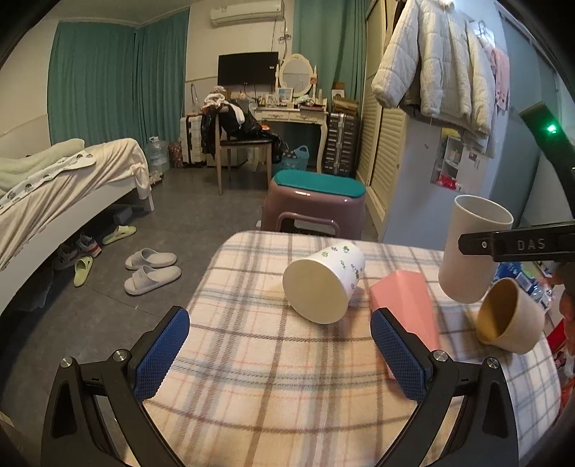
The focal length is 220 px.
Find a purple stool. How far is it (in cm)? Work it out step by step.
Location: (312, 204)
Edge pixels: (265, 198), (364, 208)
Apparent size = √((364 - 265)² + (208 - 198)²) = 100 px
True size ≈ 31.9 cm
Distance from the camera = focal length × true size / apparent size = 220 × 31.9 / 100 = 70.2 cm
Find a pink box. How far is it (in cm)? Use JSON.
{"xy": [402, 301], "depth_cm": 17.3}
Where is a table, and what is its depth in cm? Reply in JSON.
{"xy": [270, 377], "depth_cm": 16.9}
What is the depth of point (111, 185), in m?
1.03
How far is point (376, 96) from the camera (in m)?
0.64
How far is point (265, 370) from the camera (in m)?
0.17
